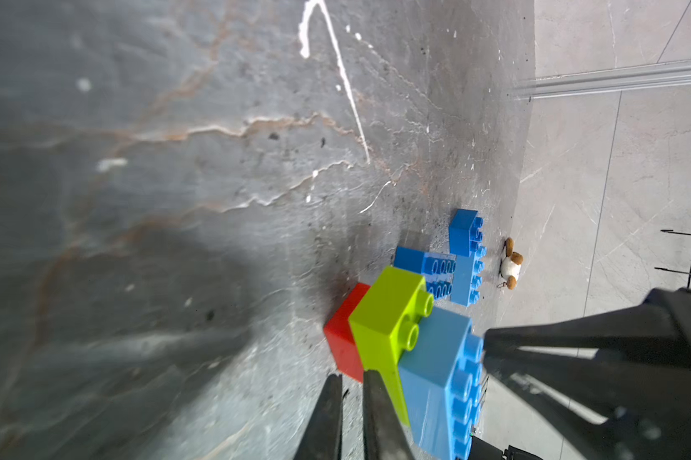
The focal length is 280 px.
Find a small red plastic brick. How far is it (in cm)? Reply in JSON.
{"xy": [336, 330], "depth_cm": 12.7}
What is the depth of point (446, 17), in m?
0.19
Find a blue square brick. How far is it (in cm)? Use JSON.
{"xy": [441, 368], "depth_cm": 10.7}
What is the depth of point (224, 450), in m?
0.09
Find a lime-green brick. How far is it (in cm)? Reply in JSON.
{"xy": [388, 312], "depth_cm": 10.8}
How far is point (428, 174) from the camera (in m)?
0.20
